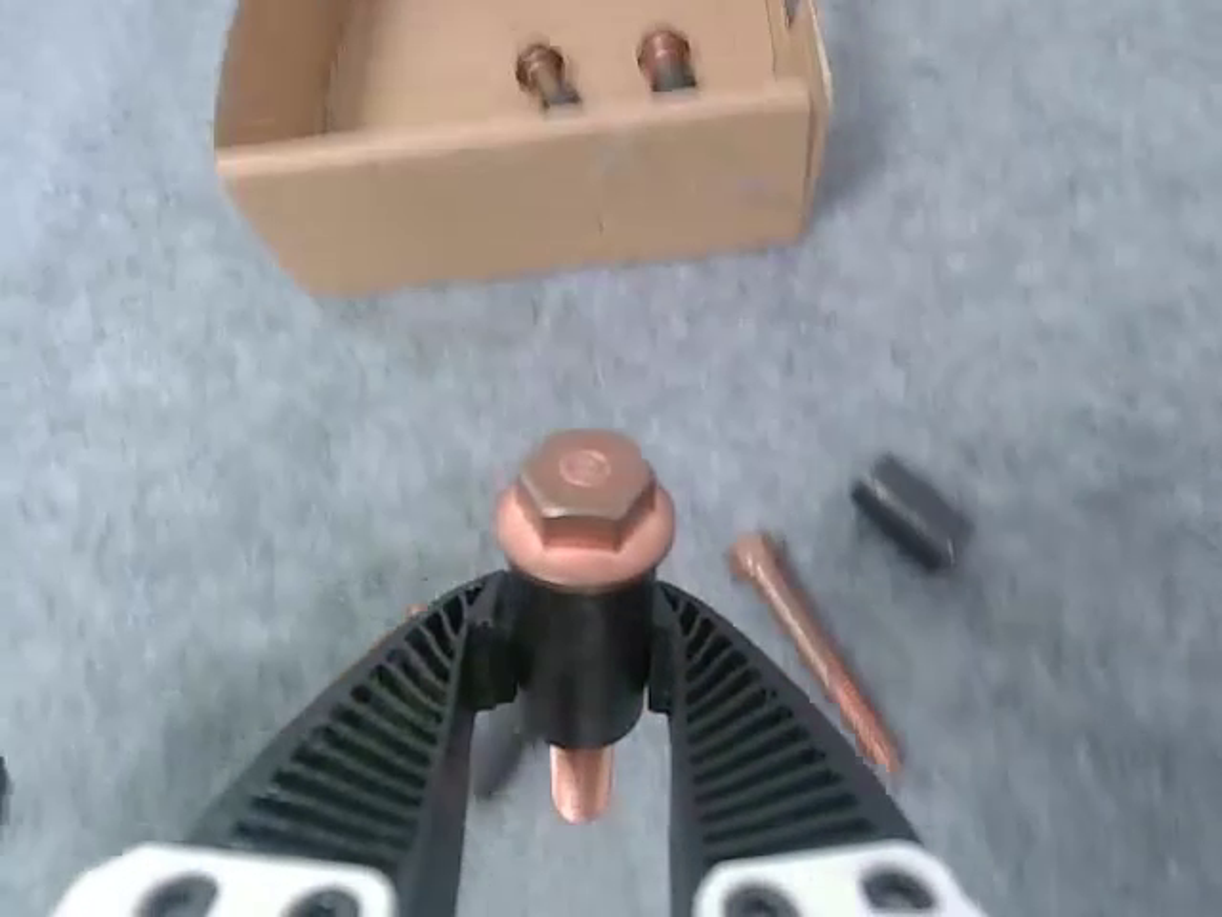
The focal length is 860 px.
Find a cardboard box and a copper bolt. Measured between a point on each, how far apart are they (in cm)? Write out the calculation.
Cardboard box: at (514, 193), depth ~ 27.7 cm
Copper bolt: at (583, 509), depth ~ 10.8 cm
Offset across the image ~ 9.7 cm
Depth offset = 27.7 - 10.8 = 16.9 cm
Straight-line distance = sqrt(offset across the image**2 + depth offset**2) = sqrt(9.7**2 + 16.9**2) = 19.5 cm
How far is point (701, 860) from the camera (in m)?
0.082
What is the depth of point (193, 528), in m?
0.297
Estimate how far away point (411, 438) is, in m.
0.300
